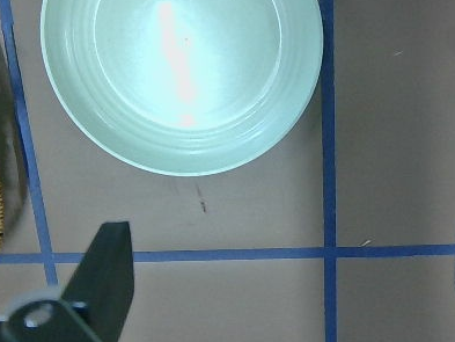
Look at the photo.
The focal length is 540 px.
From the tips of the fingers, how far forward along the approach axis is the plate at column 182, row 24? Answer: Estimated 24.1 cm.
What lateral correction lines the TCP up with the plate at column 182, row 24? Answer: Just about 6.9 cm left.
